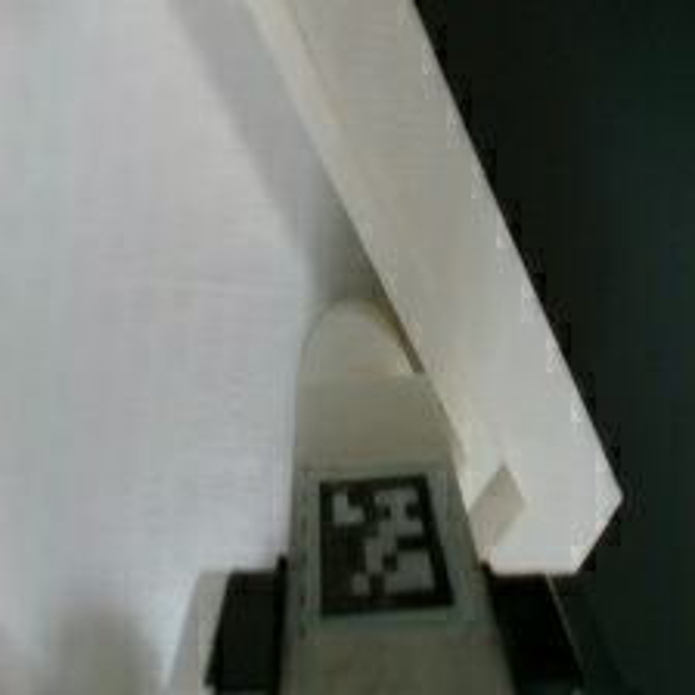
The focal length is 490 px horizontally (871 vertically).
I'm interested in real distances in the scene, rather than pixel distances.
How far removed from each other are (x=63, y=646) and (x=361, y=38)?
5.19 inches

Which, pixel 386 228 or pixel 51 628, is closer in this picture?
pixel 386 228

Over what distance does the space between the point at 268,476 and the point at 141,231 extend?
52 millimetres

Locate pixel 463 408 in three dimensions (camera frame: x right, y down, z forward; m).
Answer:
(0.027, 0.009, 0.119)

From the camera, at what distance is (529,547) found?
0.418 feet

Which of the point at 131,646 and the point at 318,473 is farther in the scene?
the point at 131,646

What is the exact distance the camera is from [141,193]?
128mm

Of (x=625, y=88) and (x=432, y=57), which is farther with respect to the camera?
(x=625, y=88)

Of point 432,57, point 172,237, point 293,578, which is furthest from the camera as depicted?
point 172,237

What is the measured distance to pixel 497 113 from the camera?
0.136 m

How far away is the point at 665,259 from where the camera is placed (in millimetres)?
148

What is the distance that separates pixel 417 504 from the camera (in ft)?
0.264

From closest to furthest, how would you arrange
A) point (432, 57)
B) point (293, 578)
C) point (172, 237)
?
1. point (293, 578)
2. point (432, 57)
3. point (172, 237)

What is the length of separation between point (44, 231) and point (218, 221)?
4.4cm

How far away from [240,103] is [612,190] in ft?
0.348

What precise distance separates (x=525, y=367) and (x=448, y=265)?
25 mm

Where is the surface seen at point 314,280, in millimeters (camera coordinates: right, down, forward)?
(-10, -10, 136)

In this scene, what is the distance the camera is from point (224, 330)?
0.447ft

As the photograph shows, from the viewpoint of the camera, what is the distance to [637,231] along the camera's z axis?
0.146 meters

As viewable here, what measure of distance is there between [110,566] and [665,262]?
173 mm

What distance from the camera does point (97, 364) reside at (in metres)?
0.135

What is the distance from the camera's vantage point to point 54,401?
0.444 ft

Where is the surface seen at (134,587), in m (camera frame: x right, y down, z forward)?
(-0.065, 0.041, 0.146)
